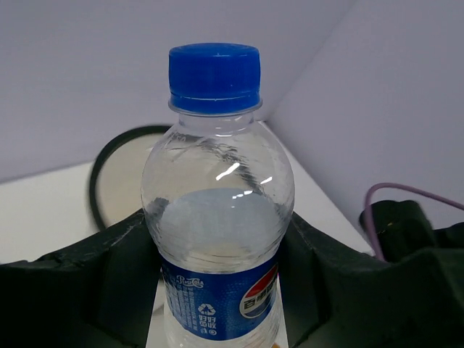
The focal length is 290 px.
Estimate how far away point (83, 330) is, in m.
0.068
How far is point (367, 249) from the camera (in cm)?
78.7
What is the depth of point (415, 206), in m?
0.340
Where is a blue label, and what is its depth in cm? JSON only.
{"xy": [220, 307], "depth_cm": 10.6}
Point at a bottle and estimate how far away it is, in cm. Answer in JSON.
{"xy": [218, 186], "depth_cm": 9.2}
